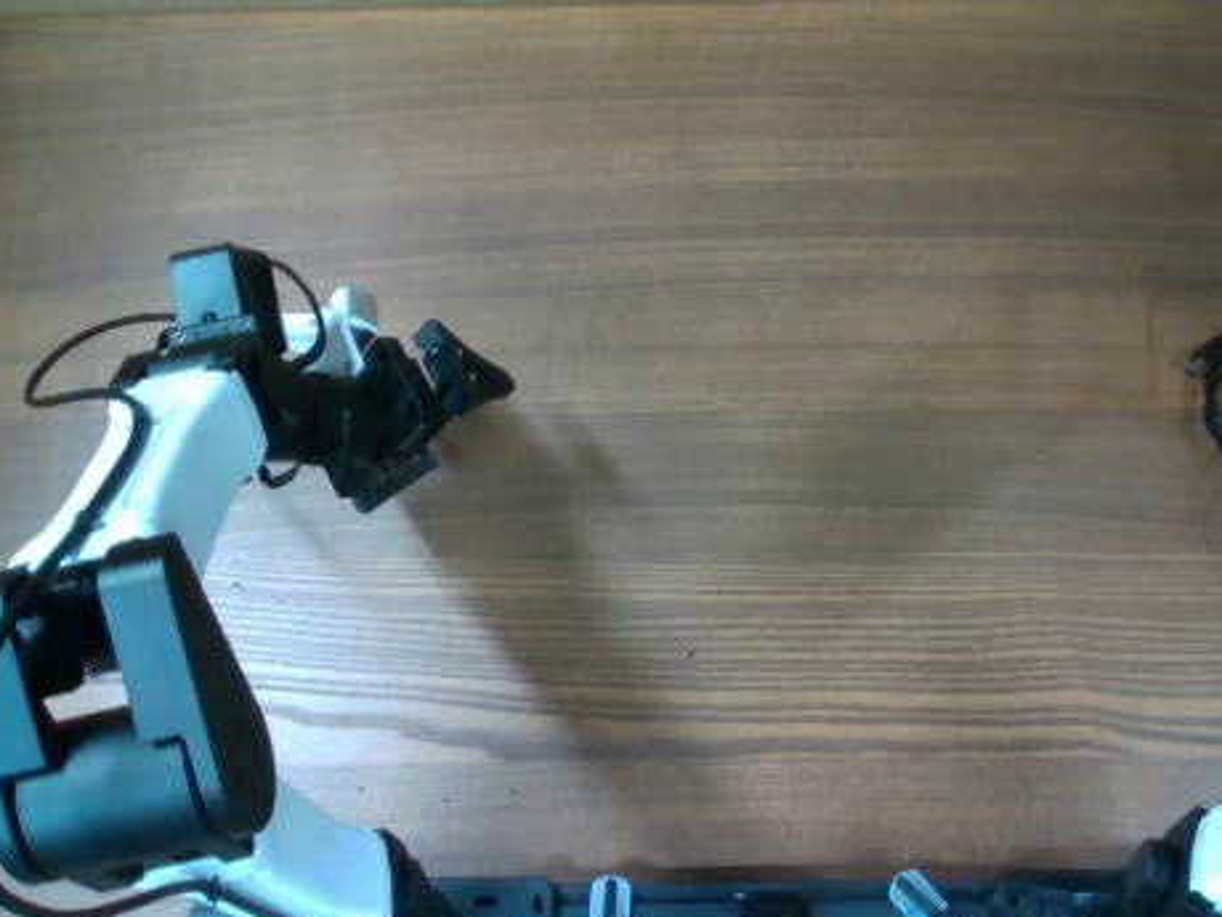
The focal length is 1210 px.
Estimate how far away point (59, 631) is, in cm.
48.2
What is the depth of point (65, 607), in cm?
47.7
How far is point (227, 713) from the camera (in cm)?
47.5
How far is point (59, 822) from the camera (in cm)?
45.4
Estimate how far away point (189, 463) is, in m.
0.552
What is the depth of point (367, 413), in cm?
77.7
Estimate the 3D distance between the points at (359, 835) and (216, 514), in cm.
21.1
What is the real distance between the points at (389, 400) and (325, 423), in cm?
5.2
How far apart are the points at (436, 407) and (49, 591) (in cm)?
33.8
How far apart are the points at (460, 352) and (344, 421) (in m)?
0.101
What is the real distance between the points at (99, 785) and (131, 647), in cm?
5.4
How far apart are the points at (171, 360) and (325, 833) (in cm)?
26.1
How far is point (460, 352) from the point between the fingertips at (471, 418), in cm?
7.5
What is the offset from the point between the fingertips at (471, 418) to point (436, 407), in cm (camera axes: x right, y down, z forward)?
-0.3, -0.2, -9.8
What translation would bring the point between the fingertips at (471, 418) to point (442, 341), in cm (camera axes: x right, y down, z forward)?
-0.1, -4.6, -9.0
